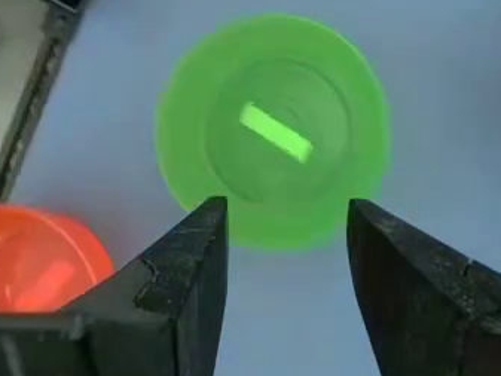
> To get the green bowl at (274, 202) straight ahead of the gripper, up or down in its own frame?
down
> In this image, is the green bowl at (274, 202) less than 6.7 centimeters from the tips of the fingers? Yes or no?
no
